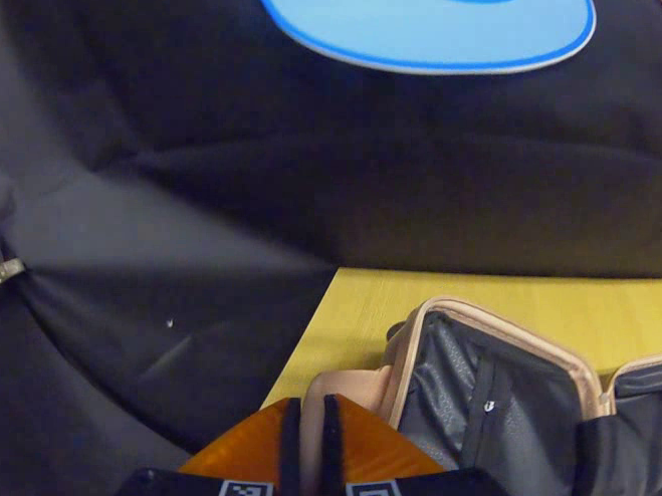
1. what depth is the spot at (494, 406) at
Answer in centimetres. Number only.
17.5
2. Give the depth of the open suitcase seen at (526, 410) relative to the camera. Answer in centimetres. Number only.
16.9
3. Between the open suitcase seen at (526, 410) and the spot at (227, 353), how far is it? Answer in centimetres. Number only.
46.1
4. Compute the depth of the spot at (258, 263) in camera coordinates. Answer in centimetres. Number only.
48.6
5. Range to the spot at (130, 263)? Answer in centimetres. Number only.
39.8
